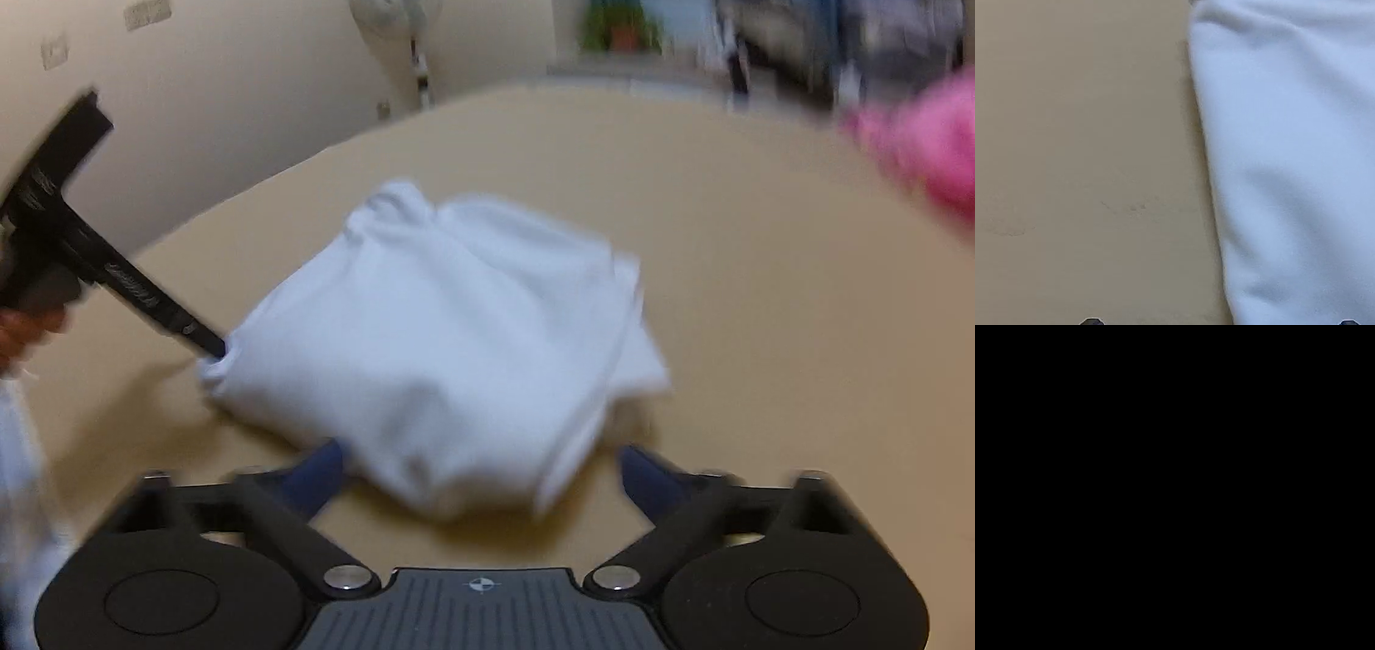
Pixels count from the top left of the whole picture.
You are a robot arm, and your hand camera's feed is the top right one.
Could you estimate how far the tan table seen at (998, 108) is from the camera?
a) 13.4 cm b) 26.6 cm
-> b
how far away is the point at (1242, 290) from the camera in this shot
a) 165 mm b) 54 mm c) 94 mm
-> a
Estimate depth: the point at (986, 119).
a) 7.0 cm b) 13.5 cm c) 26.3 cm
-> c
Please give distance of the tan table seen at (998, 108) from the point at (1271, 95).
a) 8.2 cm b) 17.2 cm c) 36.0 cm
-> b
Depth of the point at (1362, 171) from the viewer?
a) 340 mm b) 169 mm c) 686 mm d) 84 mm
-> b
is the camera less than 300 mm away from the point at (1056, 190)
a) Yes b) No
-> a
